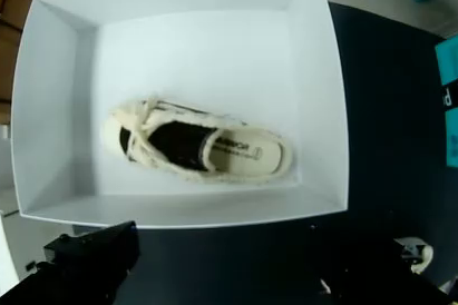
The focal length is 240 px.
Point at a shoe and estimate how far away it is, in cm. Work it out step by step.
Position in the image: (188, 143)
Edges: (188, 178), (205, 112)
Size in the image = √((205 − 188)² + (178 − 112)²) = 68 px
True size ≈ 8.0 cm
Depth = focal length × true size ÷ size in the image = 240 × 8.0 ÷ 68 = 28.2 cm
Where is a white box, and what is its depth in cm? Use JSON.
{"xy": [216, 31], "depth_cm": 33.9}
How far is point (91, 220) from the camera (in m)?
0.21
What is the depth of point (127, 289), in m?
0.34
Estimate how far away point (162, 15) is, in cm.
33.6
